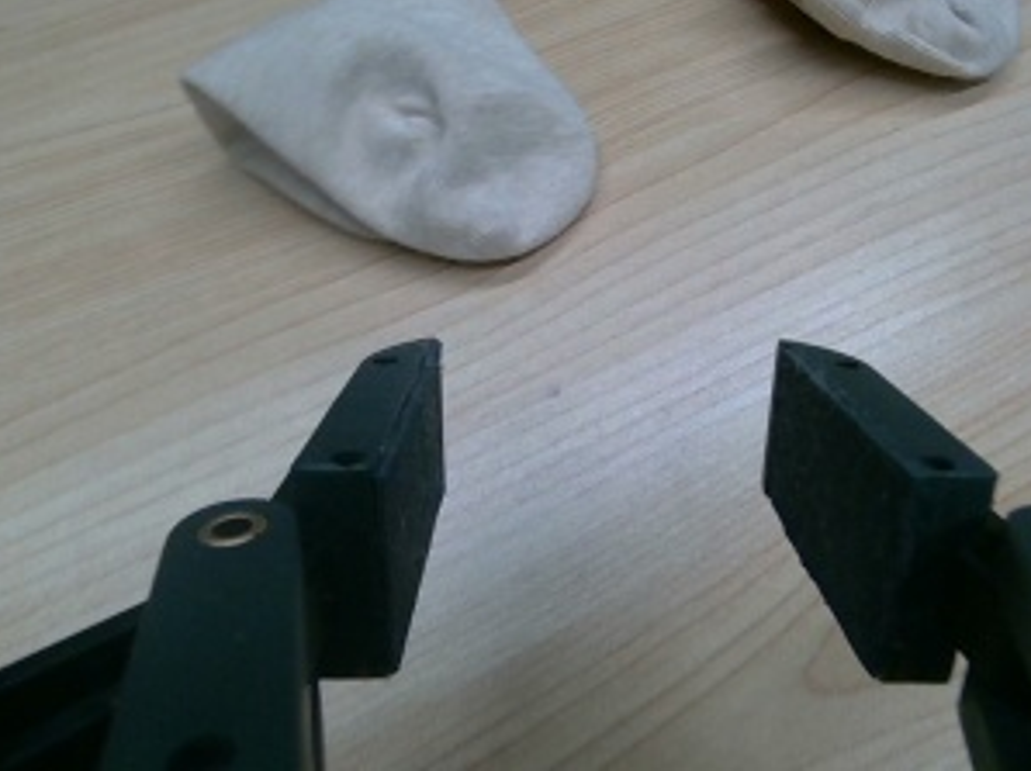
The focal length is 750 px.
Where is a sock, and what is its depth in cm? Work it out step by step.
Location: (382, 105)
Opposite edges: (313, 5), (496, 257)
Apparent span = √((496 − 313)² + (257 − 5)²) = 311 px
True span ≈ 7.9 cm
Distance from the camera = focal length × true span ÷ apparent span = 750 × 7.9 ÷ 311 = 19.1 cm
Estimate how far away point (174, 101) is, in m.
0.222
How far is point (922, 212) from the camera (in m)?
0.190
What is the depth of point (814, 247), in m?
0.185
